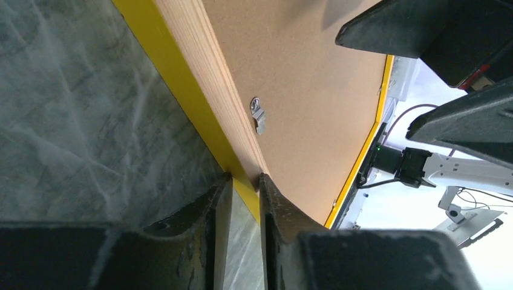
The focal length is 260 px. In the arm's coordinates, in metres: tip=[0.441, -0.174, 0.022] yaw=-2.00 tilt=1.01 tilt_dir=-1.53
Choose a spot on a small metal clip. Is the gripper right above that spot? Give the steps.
Small metal clip: pixel (257, 111)
Going straight down, the gripper lands at: (233, 172)
Offset right in the image ≈ 0.015 m
Offset up in the image ≈ 0.035 m
Image right, in the arm's axes = (cos(yaw), sin(yaw)) = (cos(-2.00), sin(-2.00)) = (-0.416, -0.909)
Image up, in the arm's axes = (-sin(yaw), cos(yaw)) = (0.909, -0.416)
Move = offset right × image right + offset up × image up = 0.015 × (-0.416, -0.909) + 0.035 × (0.909, -0.416) = (0.026, -0.028) m
Target = tip + move = (0.441, -0.174) + (0.026, -0.028) = (0.467, -0.202) m
Distance to move = √(0.026² + (-0.028)²) = 0.038 m
Lined up (within 0.02 m)? 0.038 ≥ 0.02, so no
